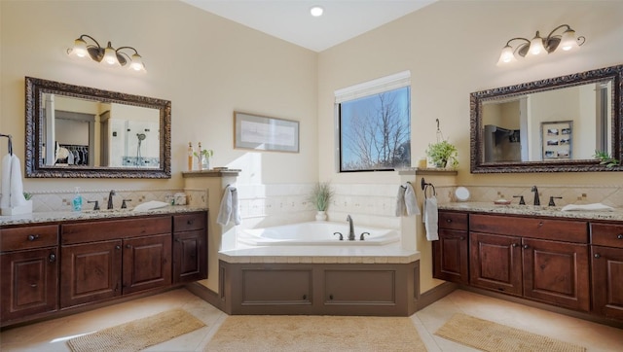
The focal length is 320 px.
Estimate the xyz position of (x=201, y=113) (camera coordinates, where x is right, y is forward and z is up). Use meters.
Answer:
(-1.31, 3.77, 0.74)

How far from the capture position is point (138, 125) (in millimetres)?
3322

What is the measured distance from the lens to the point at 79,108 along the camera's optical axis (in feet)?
9.82

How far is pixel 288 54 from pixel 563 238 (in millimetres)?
3878

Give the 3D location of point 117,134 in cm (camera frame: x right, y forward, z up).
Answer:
(-195, 320, 42)

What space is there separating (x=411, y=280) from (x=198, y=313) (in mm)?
1931

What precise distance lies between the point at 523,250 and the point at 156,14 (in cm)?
423

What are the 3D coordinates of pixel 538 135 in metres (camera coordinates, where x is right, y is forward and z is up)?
(2.16, 3.02, 0.38)

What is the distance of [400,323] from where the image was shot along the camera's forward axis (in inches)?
104

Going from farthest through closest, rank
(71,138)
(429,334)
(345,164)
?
1. (345,164)
2. (71,138)
3. (429,334)

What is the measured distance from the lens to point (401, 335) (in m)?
2.44

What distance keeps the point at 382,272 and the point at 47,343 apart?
264cm

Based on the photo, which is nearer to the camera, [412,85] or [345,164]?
[412,85]

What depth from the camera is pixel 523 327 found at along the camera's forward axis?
2572 millimetres

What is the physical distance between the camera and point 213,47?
3889mm

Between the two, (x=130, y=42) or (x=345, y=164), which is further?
(x=345, y=164)

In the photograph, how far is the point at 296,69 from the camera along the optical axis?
4.74 metres

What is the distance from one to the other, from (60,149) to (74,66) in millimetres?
787

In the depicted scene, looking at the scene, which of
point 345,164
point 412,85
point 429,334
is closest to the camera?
point 429,334

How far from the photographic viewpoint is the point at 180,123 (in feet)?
11.8

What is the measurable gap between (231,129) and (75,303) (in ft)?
7.71

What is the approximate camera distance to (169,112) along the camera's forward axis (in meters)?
3.50
